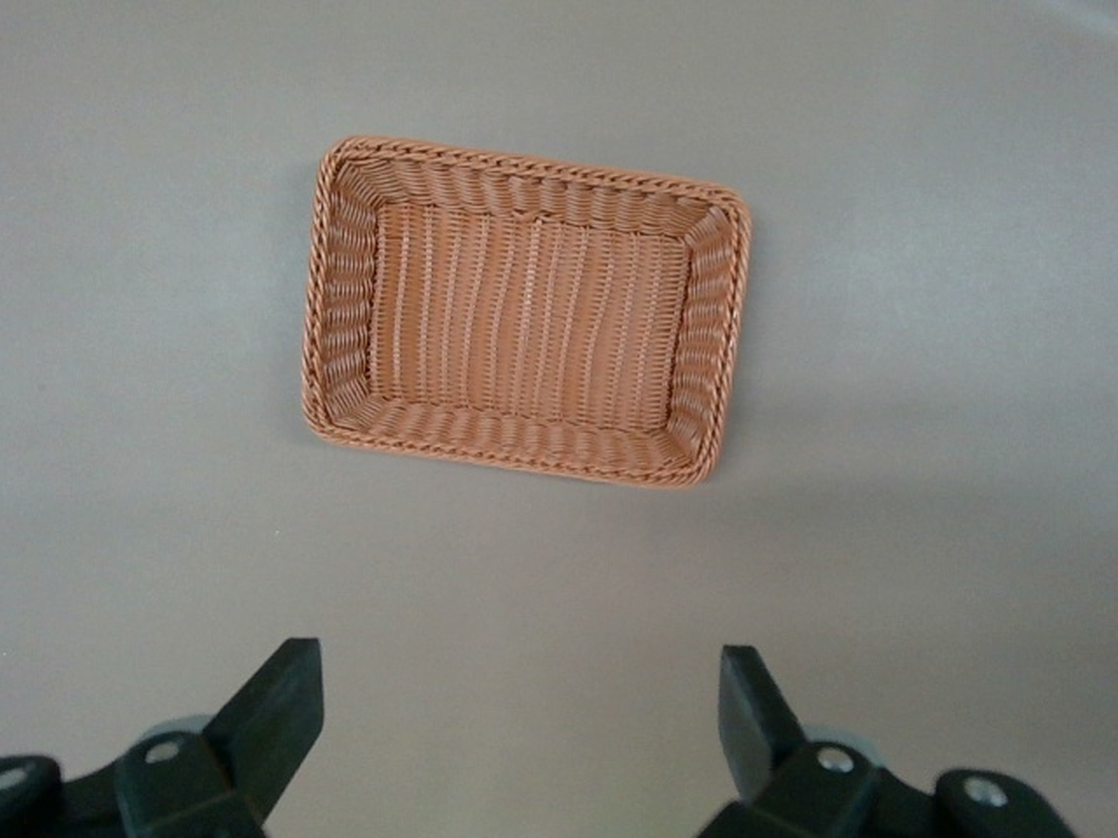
Prompt: need width of the brown wicker basket
[A] 11.7cm [B] 51.5cm [C] 24.5cm
Response: C

Prompt: For this image, determine the depth of the brown wicker basket.
[A] 59.9cm [B] 106.0cm [C] 187.9cm [D] 332.9cm
Response: A

Prompt: Tell me the actual length of the brown wicker basket.
[A] 15.7cm [B] 75.9cm [C] 34.5cm [D] 7.2cm
Response: C

